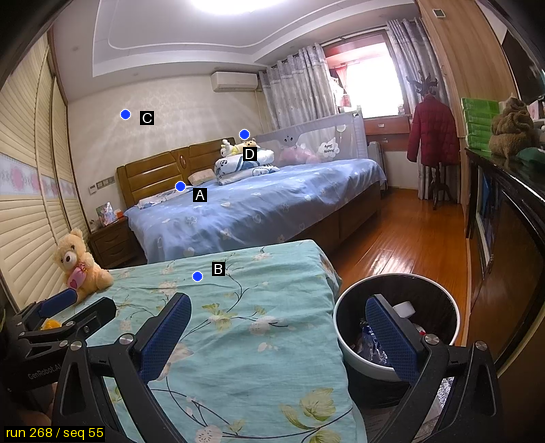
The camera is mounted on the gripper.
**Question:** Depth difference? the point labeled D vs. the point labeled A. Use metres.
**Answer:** 0.69

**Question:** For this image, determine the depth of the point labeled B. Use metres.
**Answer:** 0.44

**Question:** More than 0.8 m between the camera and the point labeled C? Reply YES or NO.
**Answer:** YES

